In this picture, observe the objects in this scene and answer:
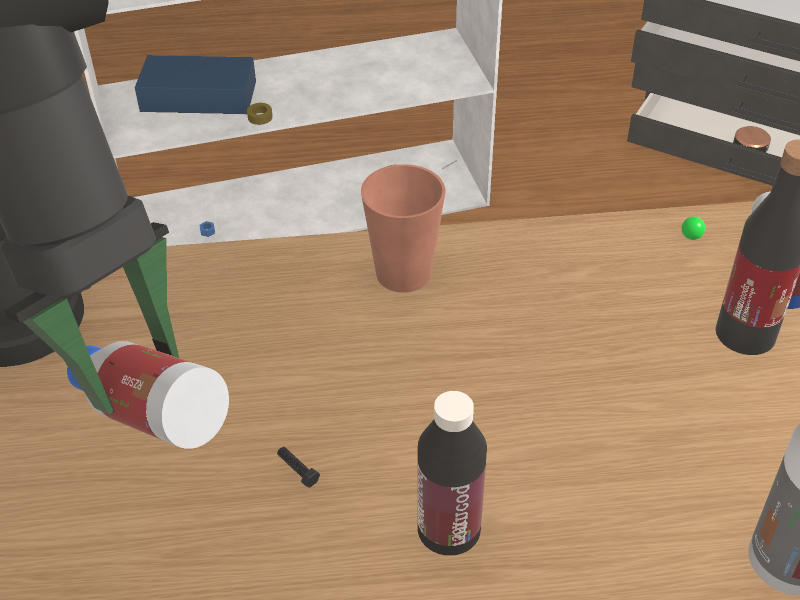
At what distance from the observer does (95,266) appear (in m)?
0.609

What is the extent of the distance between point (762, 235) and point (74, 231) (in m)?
0.646

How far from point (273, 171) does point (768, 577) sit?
1.945 metres

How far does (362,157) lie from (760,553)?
75.51 inches

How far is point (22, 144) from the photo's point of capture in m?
0.566

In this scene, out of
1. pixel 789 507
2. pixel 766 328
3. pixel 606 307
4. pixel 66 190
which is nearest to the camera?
pixel 66 190

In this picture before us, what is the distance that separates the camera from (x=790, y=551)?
867 mm

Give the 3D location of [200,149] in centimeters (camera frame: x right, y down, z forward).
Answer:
(-49.7, -37.5, 273.5)

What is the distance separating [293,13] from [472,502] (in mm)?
2537

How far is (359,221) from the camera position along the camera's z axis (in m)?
2.526

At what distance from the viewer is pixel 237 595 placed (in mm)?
907

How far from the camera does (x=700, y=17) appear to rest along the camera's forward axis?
7.719ft

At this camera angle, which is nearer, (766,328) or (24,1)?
(24,1)

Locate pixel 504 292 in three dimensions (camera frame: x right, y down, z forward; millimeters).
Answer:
(110, -8, 1156)

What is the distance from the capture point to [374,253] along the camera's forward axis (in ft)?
3.724

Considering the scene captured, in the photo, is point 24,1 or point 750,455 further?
point 750,455

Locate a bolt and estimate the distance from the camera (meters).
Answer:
[299, 467], 0.984 meters

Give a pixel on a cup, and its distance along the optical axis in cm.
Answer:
(403, 235), 108.7 cm

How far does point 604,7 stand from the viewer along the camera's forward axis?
3198 millimetres
